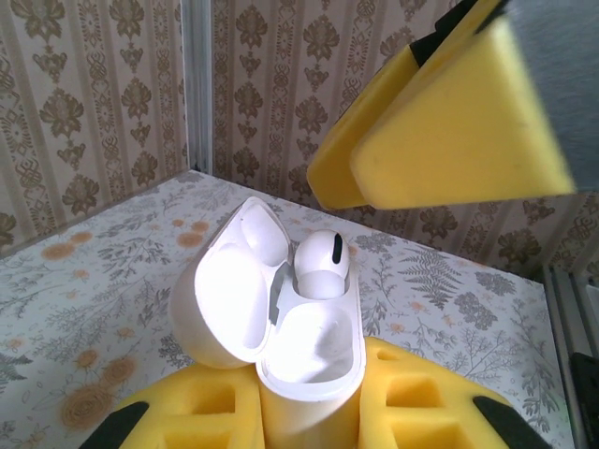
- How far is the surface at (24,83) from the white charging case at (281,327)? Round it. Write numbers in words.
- Fifty-nine centimetres.
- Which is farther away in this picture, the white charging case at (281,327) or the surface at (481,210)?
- The surface at (481,210).
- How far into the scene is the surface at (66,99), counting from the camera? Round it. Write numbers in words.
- Fifty-four centimetres.
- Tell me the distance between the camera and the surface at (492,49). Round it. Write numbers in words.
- Six centimetres.
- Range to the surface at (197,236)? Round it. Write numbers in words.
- Fifty-nine centimetres.
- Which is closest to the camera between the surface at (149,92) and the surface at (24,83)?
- The surface at (24,83).
